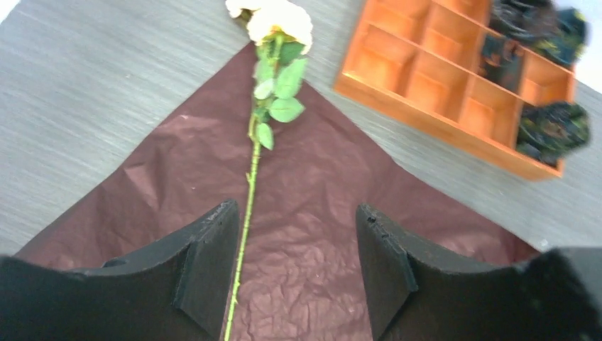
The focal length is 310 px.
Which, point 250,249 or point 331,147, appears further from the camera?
point 331,147

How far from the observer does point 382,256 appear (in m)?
0.094

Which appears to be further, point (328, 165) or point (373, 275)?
point (328, 165)

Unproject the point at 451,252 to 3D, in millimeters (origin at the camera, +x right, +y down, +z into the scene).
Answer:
(41, 22, 83)

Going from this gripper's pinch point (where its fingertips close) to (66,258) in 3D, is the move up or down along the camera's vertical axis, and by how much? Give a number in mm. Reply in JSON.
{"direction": "down", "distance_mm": 55}

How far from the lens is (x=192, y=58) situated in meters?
0.385

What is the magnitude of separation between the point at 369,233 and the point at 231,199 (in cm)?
27.6

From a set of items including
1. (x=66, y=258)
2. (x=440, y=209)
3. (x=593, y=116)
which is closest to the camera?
(x=66, y=258)

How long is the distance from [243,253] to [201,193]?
0.084 m

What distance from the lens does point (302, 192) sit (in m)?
0.385

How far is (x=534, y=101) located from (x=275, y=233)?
47.1 cm

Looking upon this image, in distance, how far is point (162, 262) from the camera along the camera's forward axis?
0.074 metres

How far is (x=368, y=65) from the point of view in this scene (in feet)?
1.431

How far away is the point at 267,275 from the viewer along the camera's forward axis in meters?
0.357

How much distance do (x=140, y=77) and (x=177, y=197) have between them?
6.04 inches

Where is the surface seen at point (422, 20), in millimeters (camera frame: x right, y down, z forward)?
(179, -224, 448)

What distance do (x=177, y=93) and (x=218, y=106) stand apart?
2.00 inches

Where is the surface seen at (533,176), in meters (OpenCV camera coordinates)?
(0.348, 0.006, 0.453)

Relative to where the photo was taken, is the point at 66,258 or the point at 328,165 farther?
the point at 328,165

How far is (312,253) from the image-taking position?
0.372 m

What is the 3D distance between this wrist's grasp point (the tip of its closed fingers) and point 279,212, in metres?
0.228

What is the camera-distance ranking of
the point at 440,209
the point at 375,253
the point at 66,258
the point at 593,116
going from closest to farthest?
the point at 375,253
the point at 66,258
the point at 440,209
the point at 593,116

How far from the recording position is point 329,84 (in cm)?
42.3

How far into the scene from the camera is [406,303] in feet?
0.243

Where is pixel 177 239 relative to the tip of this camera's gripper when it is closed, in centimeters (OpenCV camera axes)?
(-3.6, 0.3, -5.5)

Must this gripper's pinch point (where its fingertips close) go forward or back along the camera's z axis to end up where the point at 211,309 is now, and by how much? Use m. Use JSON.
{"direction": "back", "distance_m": 0.050}

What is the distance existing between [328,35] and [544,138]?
32.4 cm
